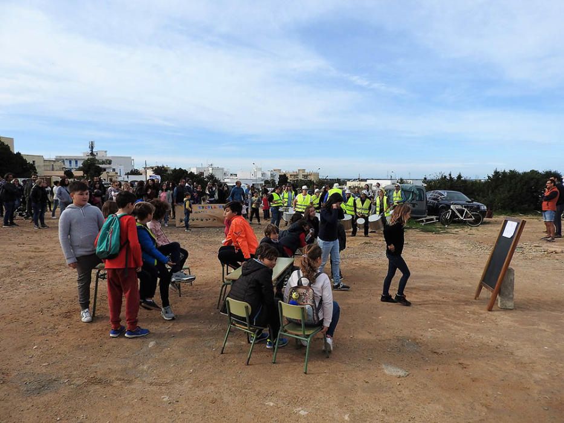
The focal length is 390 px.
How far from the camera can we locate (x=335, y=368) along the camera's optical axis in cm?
398

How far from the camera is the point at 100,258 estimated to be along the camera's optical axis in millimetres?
4301

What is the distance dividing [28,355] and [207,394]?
7.18 ft

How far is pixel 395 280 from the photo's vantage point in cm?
730

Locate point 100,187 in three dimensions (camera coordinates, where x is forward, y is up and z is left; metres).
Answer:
(14.95, 0.94, 6.95)

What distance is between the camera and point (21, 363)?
13.2 feet

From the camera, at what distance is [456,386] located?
3.65m

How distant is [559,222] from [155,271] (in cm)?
1232

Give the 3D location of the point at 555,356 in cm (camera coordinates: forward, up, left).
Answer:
(427, -159, -298)

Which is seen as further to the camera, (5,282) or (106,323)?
(5,282)

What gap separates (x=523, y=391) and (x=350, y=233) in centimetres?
995

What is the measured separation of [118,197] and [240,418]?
9.07 feet

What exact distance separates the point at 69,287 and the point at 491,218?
675 inches

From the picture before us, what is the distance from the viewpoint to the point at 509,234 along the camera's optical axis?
5.84m

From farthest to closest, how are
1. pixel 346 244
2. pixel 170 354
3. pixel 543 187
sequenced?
pixel 543 187 → pixel 346 244 → pixel 170 354

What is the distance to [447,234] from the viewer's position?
1338 cm

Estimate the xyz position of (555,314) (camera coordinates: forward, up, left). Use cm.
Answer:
(558, -147, -390)

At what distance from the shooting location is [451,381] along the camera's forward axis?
3740mm

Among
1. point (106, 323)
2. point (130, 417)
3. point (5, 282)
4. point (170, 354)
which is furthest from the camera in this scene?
point (5, 282)

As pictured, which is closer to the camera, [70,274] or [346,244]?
[70,274]

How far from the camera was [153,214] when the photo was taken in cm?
563

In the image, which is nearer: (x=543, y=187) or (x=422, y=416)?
(x=422, y=416)

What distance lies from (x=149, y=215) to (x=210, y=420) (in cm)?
270
